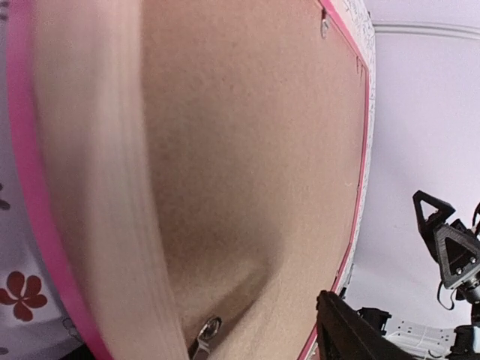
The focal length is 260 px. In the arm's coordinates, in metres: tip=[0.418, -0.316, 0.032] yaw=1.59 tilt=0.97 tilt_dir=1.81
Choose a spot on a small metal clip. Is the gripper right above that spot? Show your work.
Small metal clip: at (207, 331)
Going straight down, the gripper lands at: (204, 288)
Gap right in the picture ~ -0.002 m
Gap up in the picture ~ -0.026 m
Picture right, in the arm's axes = (cos(yaw), sin(yaw)) = (cos(1.59), sin(1.59)) = (-0.019, 1.000)
Picture up, in the arm's axes = (-sin(yaw), cos(yaw)) = (-1.000, -0.019)
Move = gap right * picture right + gap up * picture up = -0.002 * (-0.019, 1.000) + (-0.026) * (-1.000, -0.019) = (0.026, -0.002) m
New position = tip + move = (0.418, -0.316) + (0.026, -0.002) = (0.444, -0.318) m
Distance to move = sqrt(0.026**2 + (-0.002)**2) = 0.026 m
Lined up (within 0.02 m)? 0.026 >= 0.02, so no
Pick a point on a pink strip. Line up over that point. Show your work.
Pink strip: at (64, 286)
Going straight down, the gripper lands at: (204, 288)
Gap right in the picture ~ -0.052 m
Gap up in the picture ~ 0.027 m
Picture right, in the arm's axes = (cos(yaw), sin(yaw)) = (cos(1.59), sin(1.59)) = (-0.019, 1.000)
Picture up, in the arm's axes = (-sin(yaw), cos(yaw)) = (-1.000, -0.019)
Move = gap right * picture right + gap up * picture up = -0.052 * (-0.019, 1.000) + 0.027 * (-1.000, -0.019) = (-0.026, -0.053) m
New position = tip + move = (0.418, -0.316) + (-0.026, -0.053) = (0.392, -0.369) m
Distance to move = sqrt((-0.026)**2 + (-0.053)**2) = 0.059 m
Lined up before moving (within 0.02 m)? 0.059 >= 0.02, so no
